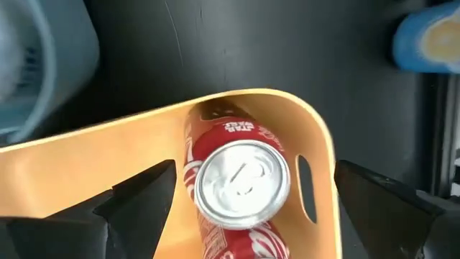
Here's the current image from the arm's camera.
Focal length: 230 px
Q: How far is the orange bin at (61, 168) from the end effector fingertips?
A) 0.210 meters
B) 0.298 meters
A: A) 0.210 meters
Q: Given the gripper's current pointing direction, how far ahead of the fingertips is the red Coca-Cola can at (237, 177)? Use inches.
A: 0.4 inches
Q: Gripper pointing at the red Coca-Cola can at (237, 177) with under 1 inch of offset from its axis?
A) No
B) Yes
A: B) Yes
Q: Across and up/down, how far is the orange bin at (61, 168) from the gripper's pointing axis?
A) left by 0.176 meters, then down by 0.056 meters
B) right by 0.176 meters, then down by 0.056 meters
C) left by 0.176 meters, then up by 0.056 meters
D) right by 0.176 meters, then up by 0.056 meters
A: A) left by 0.176 meters, then down by 0.056 meters
